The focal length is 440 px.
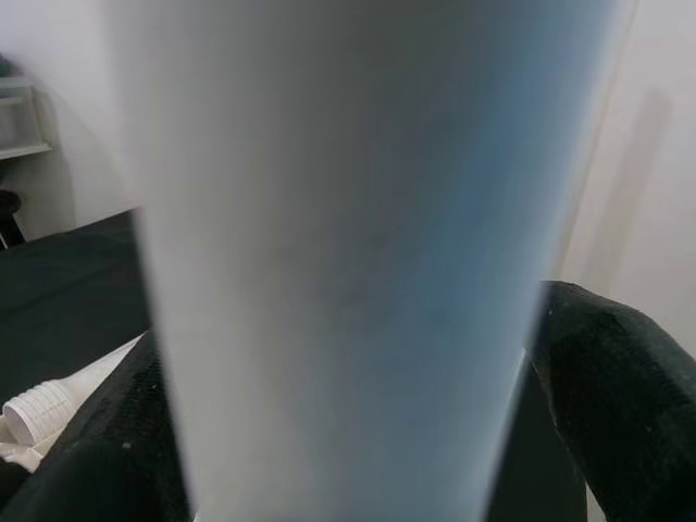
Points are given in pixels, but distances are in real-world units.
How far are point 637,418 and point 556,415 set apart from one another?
0.020 metres

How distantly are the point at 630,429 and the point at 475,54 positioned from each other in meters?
0.058

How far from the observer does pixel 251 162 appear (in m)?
0.064

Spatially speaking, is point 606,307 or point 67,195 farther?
point 67,195

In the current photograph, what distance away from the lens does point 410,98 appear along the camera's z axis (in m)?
0.061

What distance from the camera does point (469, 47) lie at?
0.201 feet

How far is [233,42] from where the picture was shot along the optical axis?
2.44 inches

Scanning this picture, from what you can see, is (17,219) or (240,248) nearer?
(240,248)

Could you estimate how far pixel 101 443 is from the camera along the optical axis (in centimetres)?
6.1

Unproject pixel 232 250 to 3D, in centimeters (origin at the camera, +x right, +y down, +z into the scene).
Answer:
(-1.9, -0.1, 6.9)

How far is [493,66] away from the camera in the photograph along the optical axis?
64mm

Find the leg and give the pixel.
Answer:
(348, 250)

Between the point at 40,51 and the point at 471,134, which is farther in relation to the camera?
the point at 40,51

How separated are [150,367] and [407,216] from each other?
0.048 metres

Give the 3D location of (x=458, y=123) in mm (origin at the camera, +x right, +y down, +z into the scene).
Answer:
(15, -20, 64)

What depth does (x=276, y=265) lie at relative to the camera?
0.068 meters

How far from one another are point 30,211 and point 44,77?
285mm

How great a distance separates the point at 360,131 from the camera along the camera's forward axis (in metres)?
0.061
